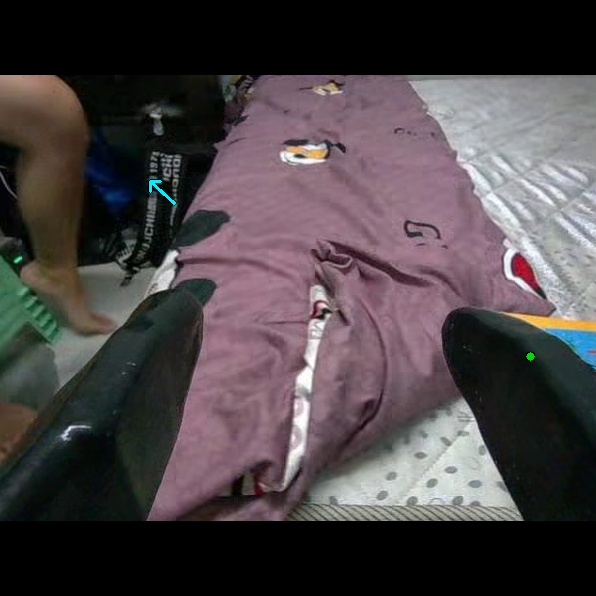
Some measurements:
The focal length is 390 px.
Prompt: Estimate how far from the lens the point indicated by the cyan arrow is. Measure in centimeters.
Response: 107.6 cm

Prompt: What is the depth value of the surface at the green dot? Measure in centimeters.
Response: 6.9 cm

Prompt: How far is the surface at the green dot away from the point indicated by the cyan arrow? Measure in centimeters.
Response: 115.2 cm

